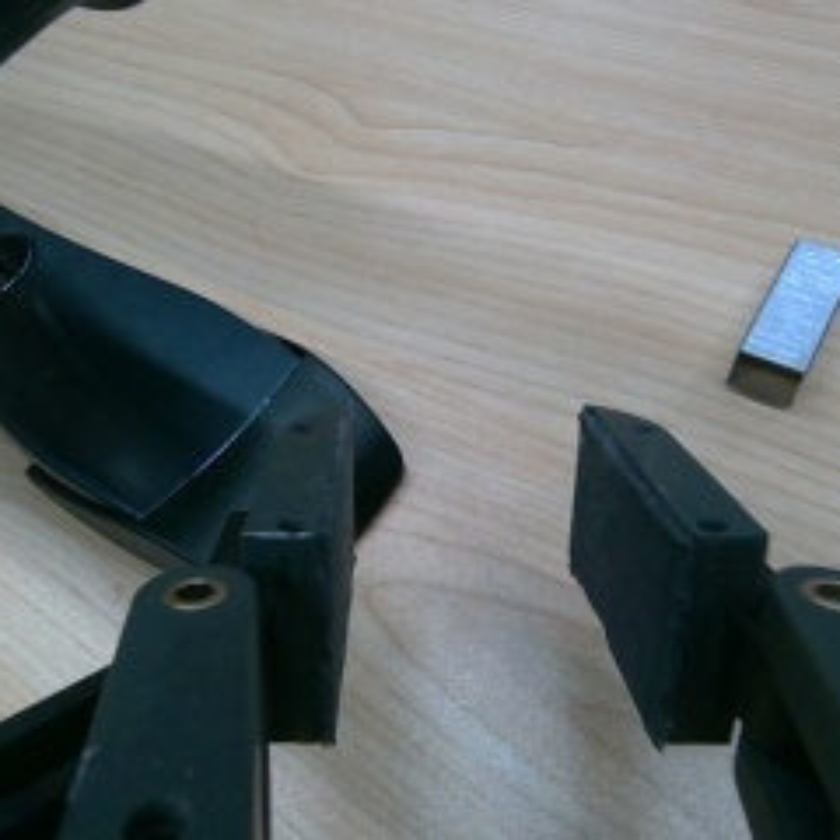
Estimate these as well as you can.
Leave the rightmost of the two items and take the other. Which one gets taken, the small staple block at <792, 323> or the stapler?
the stapler
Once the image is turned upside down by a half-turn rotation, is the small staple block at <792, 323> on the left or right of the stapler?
left
